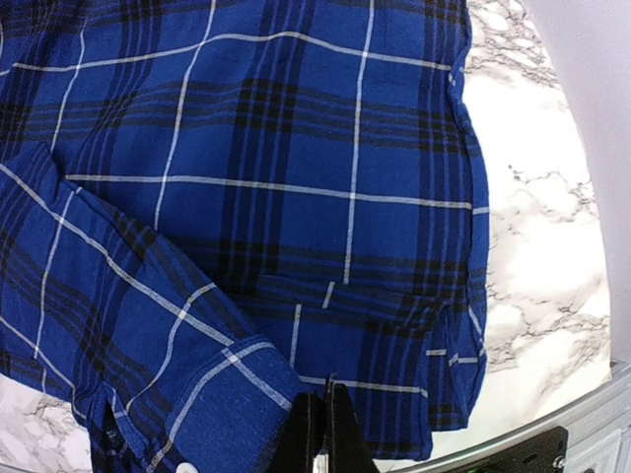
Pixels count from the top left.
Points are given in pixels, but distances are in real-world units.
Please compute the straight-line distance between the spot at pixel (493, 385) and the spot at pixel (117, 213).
~286 mm
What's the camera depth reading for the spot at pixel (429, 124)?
~220 mm
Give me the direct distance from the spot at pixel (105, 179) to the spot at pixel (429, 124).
~228 mm
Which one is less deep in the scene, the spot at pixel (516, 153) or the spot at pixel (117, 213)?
the spot at pixel (117, 213)
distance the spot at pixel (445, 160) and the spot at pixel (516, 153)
~71 mm
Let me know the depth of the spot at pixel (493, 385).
~209 mm
